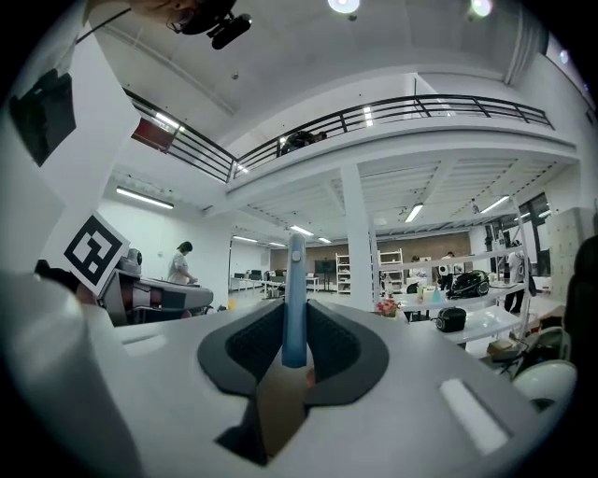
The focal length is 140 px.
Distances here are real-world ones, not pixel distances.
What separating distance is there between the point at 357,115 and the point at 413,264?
2.292 metres

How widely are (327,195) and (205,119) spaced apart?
462.4 centimetres

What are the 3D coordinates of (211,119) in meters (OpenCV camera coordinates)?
(-2.771, -3.679, 3.278)

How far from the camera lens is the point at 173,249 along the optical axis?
8.452 feet

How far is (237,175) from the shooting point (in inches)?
119.56

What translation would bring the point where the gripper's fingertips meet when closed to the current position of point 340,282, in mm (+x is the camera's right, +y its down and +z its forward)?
(1874, 2093, 5912)

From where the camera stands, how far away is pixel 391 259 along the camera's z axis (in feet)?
17.257

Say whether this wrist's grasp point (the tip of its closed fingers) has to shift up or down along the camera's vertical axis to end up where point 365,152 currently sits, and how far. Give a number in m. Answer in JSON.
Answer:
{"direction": "up", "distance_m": 1.017}

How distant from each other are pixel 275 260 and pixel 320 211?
4.058 metres

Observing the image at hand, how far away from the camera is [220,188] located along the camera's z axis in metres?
2.538

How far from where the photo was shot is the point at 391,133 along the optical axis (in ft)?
4.015

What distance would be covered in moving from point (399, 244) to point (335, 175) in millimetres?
5223

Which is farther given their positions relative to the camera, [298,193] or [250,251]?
[250,251]

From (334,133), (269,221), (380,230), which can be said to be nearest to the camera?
(380,230)

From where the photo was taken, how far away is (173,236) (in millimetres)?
2607

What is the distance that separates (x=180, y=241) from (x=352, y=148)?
3861mm

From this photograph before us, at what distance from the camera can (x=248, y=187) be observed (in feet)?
7.595

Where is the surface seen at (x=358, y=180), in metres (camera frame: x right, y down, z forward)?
(0.652, -0.597, 1.428)

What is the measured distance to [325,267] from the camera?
253.05 inches

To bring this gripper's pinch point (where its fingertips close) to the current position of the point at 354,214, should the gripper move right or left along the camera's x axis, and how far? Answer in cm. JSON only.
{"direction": "right", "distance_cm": 58.4}

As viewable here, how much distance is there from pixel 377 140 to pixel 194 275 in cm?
441.6

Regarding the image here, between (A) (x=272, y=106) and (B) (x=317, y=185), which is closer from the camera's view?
(B) (x=317, y=185)

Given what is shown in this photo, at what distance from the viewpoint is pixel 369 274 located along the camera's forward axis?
4.020ft

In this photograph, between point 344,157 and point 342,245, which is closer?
point 344,157

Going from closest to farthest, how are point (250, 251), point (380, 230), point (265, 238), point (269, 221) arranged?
point (380, 230), point (269, 221), point (265, 238), point (250, 251)

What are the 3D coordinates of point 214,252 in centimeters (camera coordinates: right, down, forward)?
(-234.5, 49.2, 354.9)

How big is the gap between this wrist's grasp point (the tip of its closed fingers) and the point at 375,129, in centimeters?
198.9
